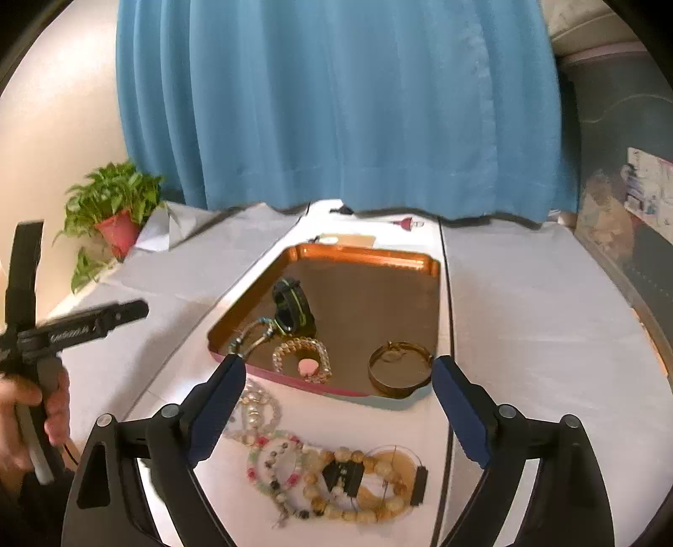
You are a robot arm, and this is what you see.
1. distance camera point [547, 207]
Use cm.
approx. 39.8 cm
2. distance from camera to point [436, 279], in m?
approx. 0.348 m
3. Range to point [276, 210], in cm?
approx. 66.9 cm
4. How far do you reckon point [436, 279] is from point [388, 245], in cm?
approx. 12.8 cm
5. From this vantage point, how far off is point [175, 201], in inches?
approx. 27.0 in
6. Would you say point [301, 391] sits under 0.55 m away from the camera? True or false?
true
